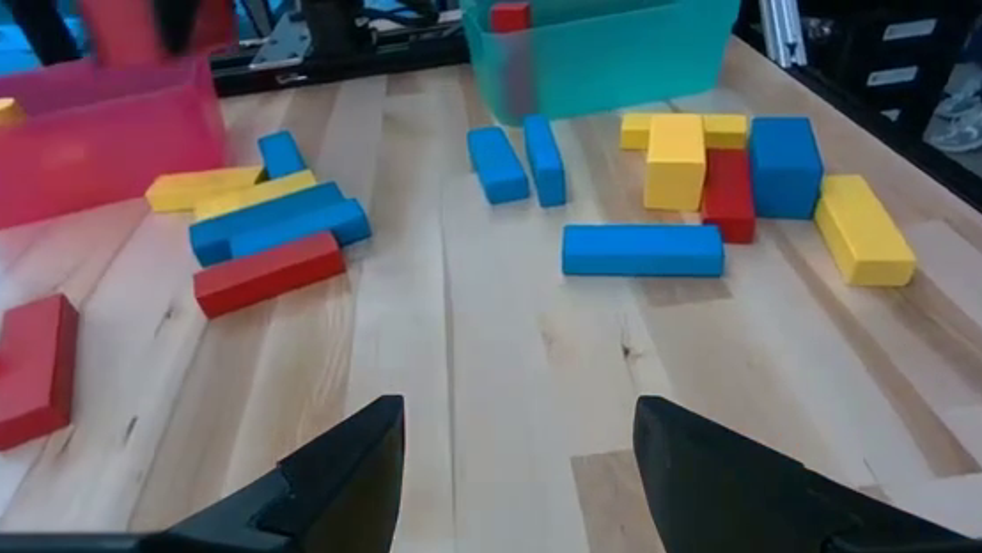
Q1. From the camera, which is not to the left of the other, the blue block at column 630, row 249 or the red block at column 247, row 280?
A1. The blue block.

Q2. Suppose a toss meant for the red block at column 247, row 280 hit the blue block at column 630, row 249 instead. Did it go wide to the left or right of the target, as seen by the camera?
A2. Right.

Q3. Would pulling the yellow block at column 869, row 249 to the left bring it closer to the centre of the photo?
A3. Yes.

